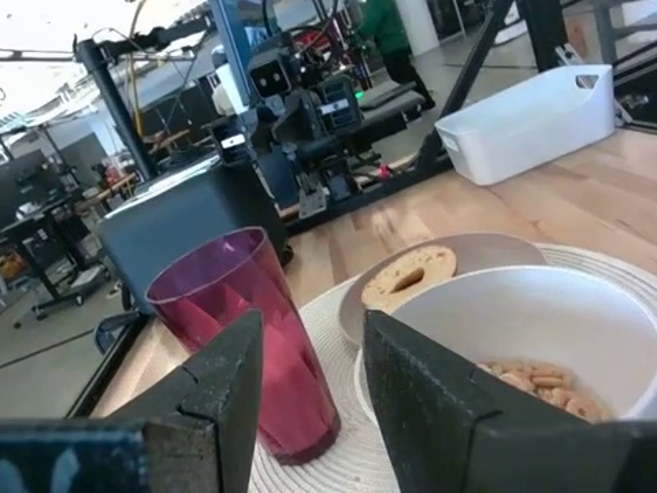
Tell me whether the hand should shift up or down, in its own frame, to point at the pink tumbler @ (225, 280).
down
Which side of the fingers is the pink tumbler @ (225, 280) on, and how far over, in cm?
left 3.9
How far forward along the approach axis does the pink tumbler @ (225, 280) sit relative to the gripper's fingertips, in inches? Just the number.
5.4
